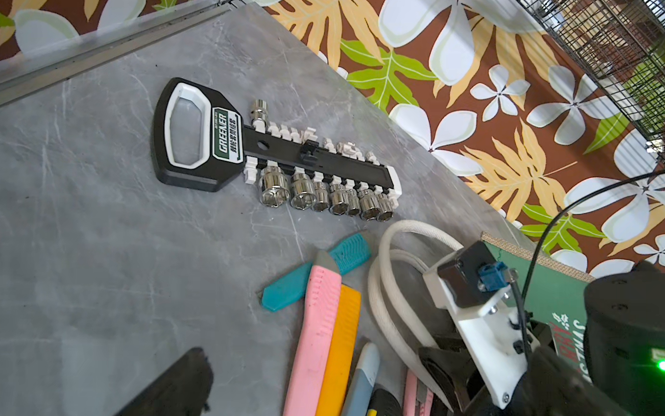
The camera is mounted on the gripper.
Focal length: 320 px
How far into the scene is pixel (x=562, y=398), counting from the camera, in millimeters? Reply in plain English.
Pixel (x=562, y=398) is at a depth of 77 millimeters.
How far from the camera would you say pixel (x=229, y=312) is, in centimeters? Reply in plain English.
The depth of pixel (x=229, y=312) is 29.2 centimeters.
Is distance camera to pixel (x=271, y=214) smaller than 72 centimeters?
yes
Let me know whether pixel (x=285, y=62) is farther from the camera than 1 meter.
no
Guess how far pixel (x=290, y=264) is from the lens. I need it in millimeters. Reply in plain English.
Pixel (x=290, y=264) appears at a camera distance of 343 millimeters.
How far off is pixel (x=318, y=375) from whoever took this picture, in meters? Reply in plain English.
The camera is separated from pixel (x=318, y=375) by 0.287 meters.
